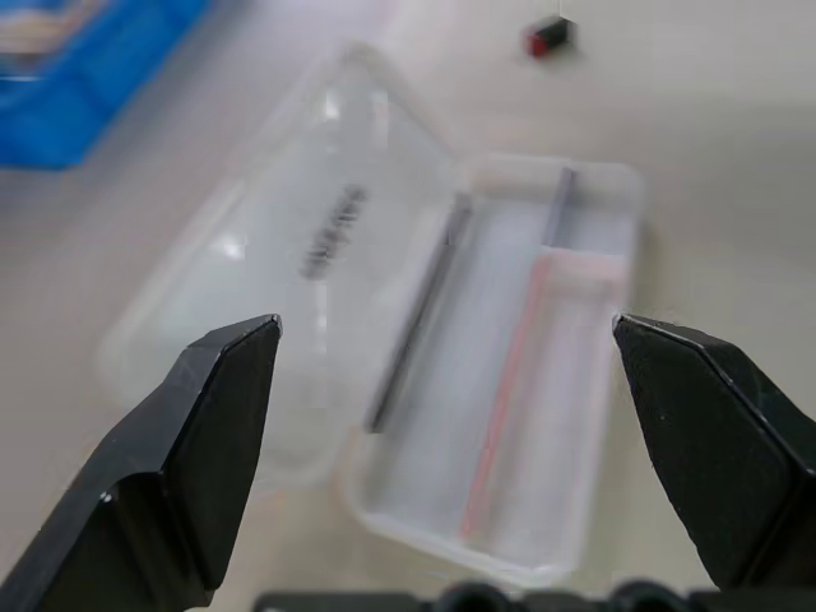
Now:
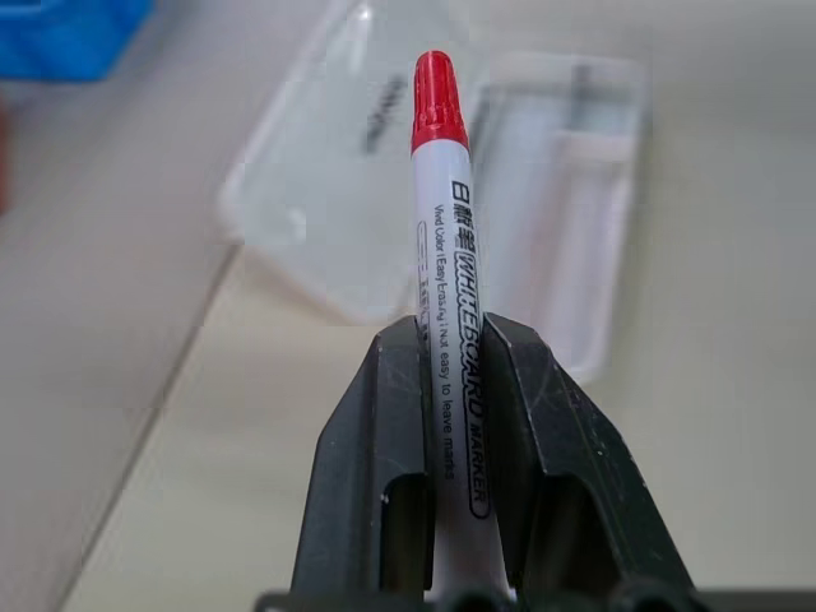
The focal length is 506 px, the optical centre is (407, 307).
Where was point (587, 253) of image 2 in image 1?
[567, 400]
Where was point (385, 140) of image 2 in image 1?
[335, 264]
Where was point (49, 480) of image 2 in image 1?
out of view
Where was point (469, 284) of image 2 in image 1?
moved
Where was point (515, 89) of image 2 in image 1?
[497, 194]
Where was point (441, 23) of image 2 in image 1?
[415, 124]
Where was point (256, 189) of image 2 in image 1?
[154, 338]
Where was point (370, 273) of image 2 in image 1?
[303, 422]
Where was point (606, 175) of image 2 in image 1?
[594, 301]
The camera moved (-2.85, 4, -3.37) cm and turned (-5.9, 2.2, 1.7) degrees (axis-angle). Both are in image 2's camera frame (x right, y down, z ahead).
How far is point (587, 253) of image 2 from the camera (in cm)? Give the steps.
In image 1: (567, 400)
Lens distortion: small
Corrected for the turn = (567, 400) rotated by (5.9, -2.2, -1.7) degrees = (546, 342)
Shift in y = 342 − 253 = 89 px
Pixels from centre = 342 − 307 = 35 px
Depth = (focal length × move down − pixels from centre × move ahead) / shift = (506 × 4 − 35 × (-3.37)) / 89 = (2024 − (-117.95)) / 89 = 2141.95 / 89 = 24.1 cm
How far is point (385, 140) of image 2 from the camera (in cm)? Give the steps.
In image 1: (335, 264)
Lens distortion: small
Corrected for the turn = (335, 264) rotated by (5.9, -2.2, -1.7) degrees = (312, 213)
Shift in x = 312 − 385 = -73 px
Pixels from centre = 312 − 407 = -95 px
Depth = (focal length × move right − pixels from centre × move ahead) / shift = (506 × (-2.85) − (-95) × (-3.37)) / (-73) = (-1442.1 − 320.15) / (-73) = -1762.25 / (-73) = 24.1 cm
